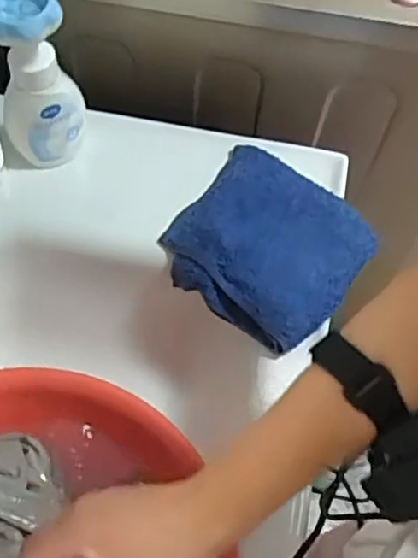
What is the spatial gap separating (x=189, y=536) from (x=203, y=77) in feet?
1.94

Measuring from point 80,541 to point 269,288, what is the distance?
0.34m

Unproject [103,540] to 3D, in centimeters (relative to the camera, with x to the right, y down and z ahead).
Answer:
(-5.7, 14.1, 33.0)

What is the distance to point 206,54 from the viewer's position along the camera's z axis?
0.76 m

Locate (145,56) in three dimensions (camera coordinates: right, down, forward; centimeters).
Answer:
(-7.7, -26.5, 76.7)

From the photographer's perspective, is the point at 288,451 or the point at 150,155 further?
the point at 150,155

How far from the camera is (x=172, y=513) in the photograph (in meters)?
0.34

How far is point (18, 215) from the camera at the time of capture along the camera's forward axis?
769 millimetres

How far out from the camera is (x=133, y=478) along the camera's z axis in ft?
1.93

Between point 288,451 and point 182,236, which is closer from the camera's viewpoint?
point 288,451

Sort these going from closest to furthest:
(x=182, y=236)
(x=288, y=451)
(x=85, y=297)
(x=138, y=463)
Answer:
1. (x=288, y=451)
2. (x=138, y=463)
3. (x=182, y=236)
4. (x=85, y=297)

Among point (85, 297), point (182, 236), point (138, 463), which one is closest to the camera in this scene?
point (138, 463)

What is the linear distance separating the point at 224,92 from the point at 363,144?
0.19 metres

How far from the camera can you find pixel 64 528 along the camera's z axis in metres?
0.34

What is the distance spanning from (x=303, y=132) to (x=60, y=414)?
0.48 metres

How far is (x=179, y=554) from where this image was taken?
0.33m

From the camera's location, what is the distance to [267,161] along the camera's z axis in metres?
0.70

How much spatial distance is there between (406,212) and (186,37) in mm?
395

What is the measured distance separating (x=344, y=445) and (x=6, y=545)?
0.32m

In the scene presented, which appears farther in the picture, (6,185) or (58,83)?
(6,185)

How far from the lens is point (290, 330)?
0.60 m

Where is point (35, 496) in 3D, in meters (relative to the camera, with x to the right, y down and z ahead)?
(-0.153, 0.192, 0.536)

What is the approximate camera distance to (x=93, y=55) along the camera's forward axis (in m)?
0.77
